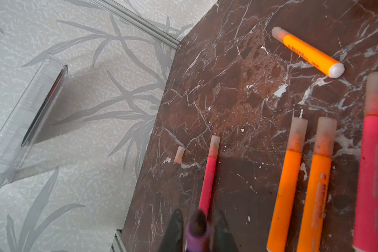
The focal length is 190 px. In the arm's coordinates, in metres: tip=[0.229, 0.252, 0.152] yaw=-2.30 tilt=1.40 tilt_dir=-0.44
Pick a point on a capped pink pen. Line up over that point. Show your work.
Capped pink pen: at (371, 166)
Spot straight below the gripper: (347, 249)
Gap right in the picture ≈ 0.047 m
Gap up in the picture ≈ 0.041 m
Picture right, in the arm's axes = (cos(yaw), sin(yaw)) = (cos(-2.30), sin(-2.30)) = (-0.666, -0.746)
Picture up, in the arm's axes = (-sin(yaw), cos(yaw)) = (0.746, -0.666)
Move = gap right × picture right + gap up × picture up = 0.047 × (-0.666, -0.746) + 0.041 × (0.746, -0.666) = (-0.001, -0.062) m
New position = tip + move = (0.229, 0.252) + (-0.001, -0.062) = (0.228, 0.190) m
Length of the move = √((-0.001)² + (-0.062)²) = 0.062 m
Lined up before the move (within 0.02 m)? 0.062 ≥ 0.02, so no
